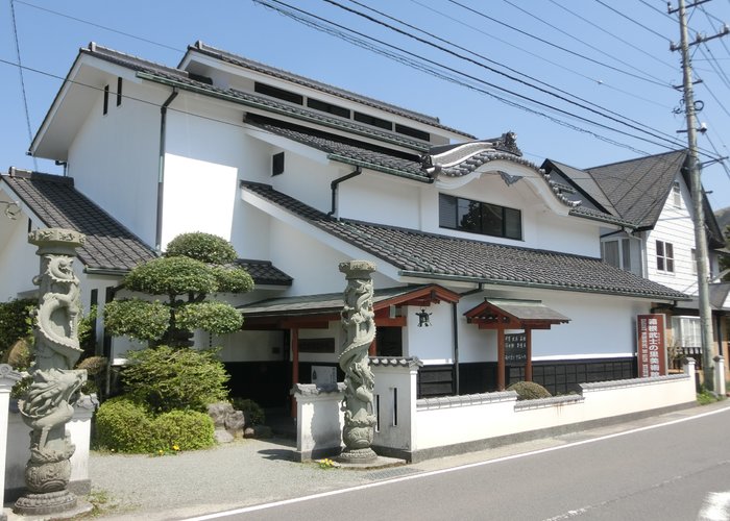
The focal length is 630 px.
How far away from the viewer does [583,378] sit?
17.5 meters

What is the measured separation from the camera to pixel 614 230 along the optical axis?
24.8 m

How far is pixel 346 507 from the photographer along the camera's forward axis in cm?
740

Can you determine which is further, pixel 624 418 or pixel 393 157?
pixel 393 157

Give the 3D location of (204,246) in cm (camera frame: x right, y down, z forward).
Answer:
(-345, -30, 1355)

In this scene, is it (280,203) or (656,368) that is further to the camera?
(656,368)

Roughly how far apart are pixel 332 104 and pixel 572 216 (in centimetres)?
859

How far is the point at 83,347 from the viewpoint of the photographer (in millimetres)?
13766

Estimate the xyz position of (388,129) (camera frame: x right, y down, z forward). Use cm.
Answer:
(82, -458, 2200)

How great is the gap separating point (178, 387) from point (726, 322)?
25010 millimetres

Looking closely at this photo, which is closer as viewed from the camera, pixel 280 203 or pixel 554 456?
pixel 554 456

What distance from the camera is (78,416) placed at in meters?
7.87

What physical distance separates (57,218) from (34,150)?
23.0 feet

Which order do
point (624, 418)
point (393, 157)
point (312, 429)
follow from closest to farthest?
point (312, 429) → point (624, 418) → point (393, 157)

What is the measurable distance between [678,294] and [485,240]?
7466mm

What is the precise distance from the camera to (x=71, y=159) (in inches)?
804

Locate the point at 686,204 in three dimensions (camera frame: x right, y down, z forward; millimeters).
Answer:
(14493, -2513, 28344)

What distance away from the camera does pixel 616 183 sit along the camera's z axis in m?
29.6

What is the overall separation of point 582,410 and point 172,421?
876cm

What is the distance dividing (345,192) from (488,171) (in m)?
4.37

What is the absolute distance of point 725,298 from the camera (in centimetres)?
2533

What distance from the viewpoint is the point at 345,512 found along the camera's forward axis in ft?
23.6

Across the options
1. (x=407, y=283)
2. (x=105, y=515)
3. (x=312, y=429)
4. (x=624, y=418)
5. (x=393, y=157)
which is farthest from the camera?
(x=393, y=157)
